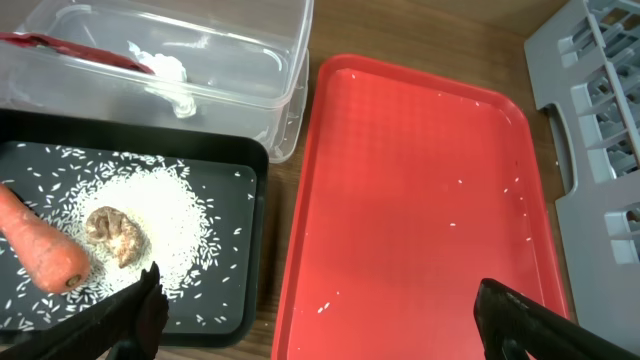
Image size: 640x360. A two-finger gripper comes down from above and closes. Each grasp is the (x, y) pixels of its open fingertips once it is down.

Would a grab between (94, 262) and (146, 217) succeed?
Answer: Yes

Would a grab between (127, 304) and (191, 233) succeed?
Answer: No

